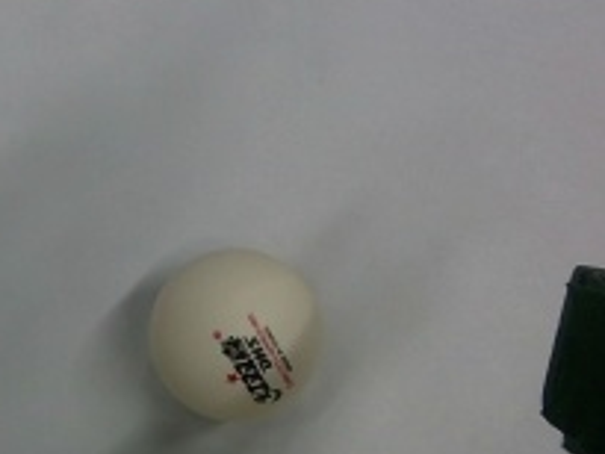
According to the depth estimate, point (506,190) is 7.9 in from the camera.
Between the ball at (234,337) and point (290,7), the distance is 4.7 in.
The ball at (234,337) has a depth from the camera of 5.1 in.
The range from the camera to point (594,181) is 8.2 in.
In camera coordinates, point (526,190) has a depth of 8.0 in.
